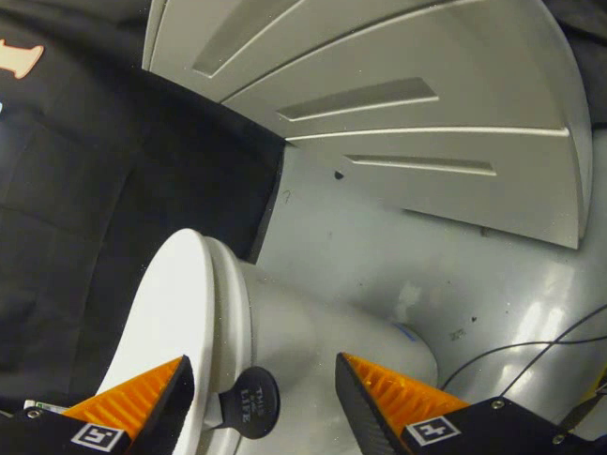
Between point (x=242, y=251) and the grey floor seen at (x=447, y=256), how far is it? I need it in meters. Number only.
0.809
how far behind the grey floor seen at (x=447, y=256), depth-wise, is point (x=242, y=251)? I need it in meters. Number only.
0.587
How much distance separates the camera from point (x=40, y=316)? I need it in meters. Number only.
0.724
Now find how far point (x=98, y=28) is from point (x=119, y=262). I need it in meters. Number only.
1.028
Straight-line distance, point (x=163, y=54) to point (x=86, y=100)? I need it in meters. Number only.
0.810
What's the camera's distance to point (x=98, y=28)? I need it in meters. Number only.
0.708
